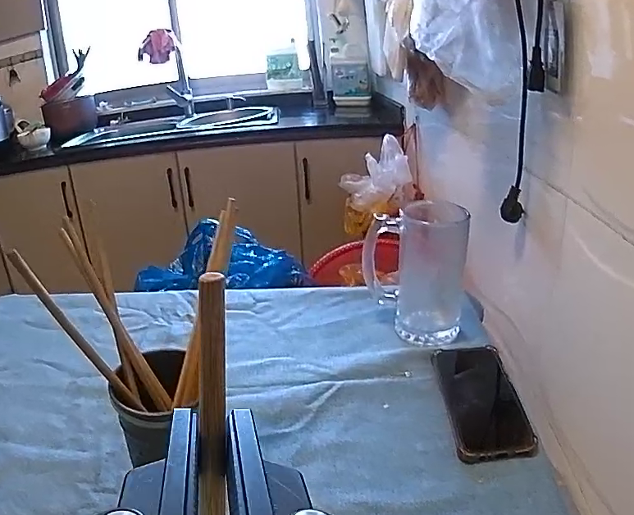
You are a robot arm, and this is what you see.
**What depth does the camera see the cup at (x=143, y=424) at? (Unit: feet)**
1

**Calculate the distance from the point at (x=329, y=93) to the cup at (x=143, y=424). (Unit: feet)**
6

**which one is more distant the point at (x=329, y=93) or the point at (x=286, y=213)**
point at (x=329, y=93)

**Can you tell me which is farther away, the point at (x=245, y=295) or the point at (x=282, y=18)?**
point at (x=282, y=18)

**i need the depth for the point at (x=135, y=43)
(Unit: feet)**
6

